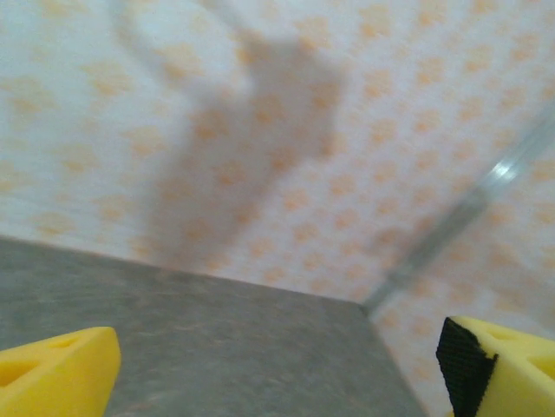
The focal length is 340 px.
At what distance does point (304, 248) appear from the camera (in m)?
0.741

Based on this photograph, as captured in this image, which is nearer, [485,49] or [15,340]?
[15,340]

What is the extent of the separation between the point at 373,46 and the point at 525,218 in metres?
0.506

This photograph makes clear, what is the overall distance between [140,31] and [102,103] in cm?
10.5

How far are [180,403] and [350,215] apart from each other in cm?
46.4

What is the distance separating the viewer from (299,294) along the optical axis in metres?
0.811

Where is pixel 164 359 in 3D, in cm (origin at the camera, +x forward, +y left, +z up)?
(49.0, 15.8, -21.6)

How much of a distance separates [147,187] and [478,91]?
1.993 ft

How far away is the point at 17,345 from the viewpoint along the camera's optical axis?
40.0cm

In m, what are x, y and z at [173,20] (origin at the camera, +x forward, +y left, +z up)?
(0.414, 0.122, 0.231)

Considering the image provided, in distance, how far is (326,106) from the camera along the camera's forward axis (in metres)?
0.549

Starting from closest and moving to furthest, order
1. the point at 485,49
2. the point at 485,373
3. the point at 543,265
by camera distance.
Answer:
the point at 485,373
the point at 485,49
the point at 543,265

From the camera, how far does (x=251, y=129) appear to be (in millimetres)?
534

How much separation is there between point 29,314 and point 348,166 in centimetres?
54.2

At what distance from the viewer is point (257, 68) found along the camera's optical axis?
479 mm

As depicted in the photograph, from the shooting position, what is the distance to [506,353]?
68 mm

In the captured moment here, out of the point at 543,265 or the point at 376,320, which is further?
the point at 376,320

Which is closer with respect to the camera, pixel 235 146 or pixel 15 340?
pixel 15 340

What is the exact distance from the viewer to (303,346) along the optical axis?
67.8 cm

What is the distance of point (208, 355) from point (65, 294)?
0.754 feet

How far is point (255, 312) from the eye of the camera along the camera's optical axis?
67.9cm

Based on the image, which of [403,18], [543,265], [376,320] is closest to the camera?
[403,18]

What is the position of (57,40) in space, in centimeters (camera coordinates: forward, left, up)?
(39.1, 24.9, 19.5)
